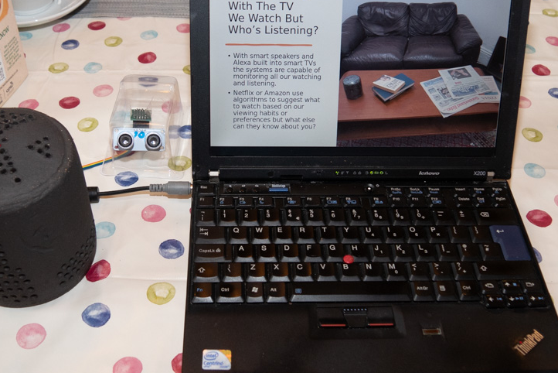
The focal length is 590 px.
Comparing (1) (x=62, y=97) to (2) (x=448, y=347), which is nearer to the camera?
(2) (x=448, y=347)

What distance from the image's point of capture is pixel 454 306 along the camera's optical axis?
578 mm

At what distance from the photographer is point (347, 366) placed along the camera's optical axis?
0.53m

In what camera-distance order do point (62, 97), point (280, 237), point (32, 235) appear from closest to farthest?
1. point (32, 235)
2. point (280, 237)
3. point (62, 97)

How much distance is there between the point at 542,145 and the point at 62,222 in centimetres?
61

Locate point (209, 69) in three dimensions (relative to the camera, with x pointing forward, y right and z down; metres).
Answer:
(0.64, -0.08, -0.13)

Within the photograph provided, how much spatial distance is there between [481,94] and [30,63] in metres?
0.64

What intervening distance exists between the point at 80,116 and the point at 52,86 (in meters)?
0.08

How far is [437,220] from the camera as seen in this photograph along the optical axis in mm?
637

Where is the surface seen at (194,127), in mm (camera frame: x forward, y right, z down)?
(651, -95, -66)

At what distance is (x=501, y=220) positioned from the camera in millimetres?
642

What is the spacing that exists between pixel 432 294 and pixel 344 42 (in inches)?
11.1

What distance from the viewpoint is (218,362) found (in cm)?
53

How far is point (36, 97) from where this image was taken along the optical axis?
2.66ft

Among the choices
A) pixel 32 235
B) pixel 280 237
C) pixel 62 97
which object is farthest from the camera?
pixel 62 97

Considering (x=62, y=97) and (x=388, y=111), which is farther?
(x=62, y=97)

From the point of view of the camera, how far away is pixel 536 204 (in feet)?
2.33

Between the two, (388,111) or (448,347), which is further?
(388,111)

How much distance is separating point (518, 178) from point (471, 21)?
219mm

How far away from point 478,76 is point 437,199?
0.47 feet

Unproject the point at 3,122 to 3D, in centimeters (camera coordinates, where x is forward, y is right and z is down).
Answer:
(52, -25, -6)

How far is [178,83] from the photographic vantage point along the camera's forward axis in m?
0.84

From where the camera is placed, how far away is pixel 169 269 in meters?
0.62
